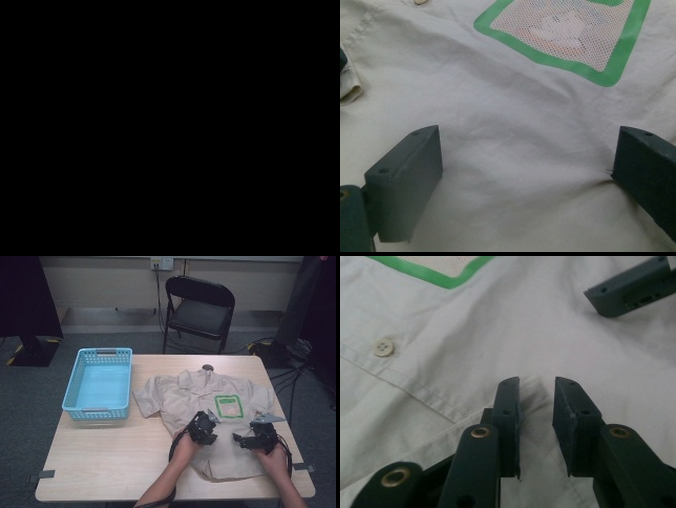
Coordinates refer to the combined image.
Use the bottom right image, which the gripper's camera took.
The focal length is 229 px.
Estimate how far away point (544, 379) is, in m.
0.115
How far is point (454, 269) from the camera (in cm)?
14.3
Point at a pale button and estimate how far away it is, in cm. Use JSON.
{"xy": [383, 347], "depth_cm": 11.9}
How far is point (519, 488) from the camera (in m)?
0.096
